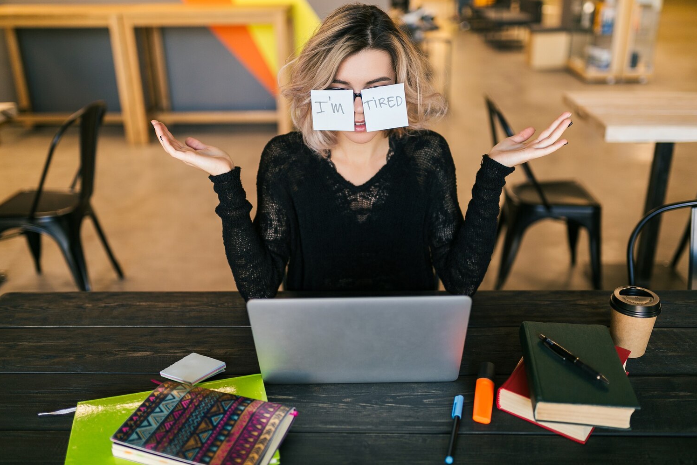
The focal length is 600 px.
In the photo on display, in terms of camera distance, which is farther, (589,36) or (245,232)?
(589,36)

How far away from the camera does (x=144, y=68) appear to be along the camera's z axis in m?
4.84

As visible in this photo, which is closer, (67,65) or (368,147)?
(368,147)

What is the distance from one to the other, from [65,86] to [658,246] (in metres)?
4.56

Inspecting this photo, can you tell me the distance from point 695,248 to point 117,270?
225cm

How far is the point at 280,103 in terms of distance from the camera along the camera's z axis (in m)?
4.53

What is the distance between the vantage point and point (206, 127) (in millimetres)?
5140

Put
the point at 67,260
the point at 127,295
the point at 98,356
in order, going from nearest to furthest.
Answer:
1. the point at 98,356
2. the point at 127,295
3. the point at 67,260

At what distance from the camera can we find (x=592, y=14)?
6.17 metres

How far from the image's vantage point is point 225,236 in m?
1.29

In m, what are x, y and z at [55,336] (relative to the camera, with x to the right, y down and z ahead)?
(-0.56, 0.20, 1.16)

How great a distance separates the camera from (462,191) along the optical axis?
11.8 ft

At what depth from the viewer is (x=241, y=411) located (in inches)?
33.9

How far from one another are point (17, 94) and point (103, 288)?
3204 millimetres

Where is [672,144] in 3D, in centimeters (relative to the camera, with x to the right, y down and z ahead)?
(125, -34, 234)

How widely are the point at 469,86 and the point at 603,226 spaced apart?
132 inches

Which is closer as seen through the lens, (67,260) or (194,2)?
(67,260)

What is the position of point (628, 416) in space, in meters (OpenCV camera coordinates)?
(0.39, 0.26, 0.84)

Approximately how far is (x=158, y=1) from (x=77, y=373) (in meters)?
4.33

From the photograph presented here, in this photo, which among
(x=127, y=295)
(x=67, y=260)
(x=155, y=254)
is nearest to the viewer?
(x=127, y=295)

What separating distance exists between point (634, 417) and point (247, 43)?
455cm

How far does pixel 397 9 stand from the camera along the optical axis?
664 cm

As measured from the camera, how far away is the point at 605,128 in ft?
7.00
